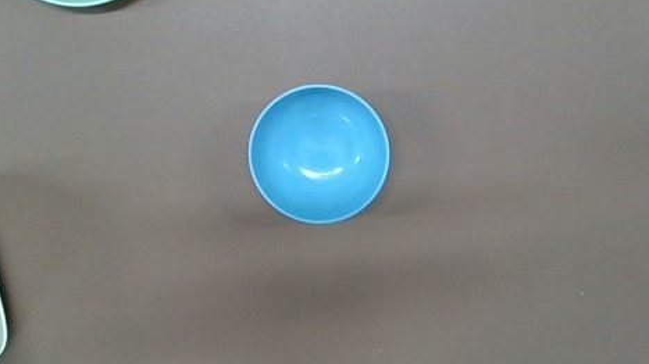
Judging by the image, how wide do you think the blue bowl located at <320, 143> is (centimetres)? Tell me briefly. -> The real-world width of the blue bowl located at <320, 143> is close to 13.5 centimetres.
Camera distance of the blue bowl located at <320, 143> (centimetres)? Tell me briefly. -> In camera coordinates, the blue bowl located at <320, 143> has a depth of 54.7 centimetres.
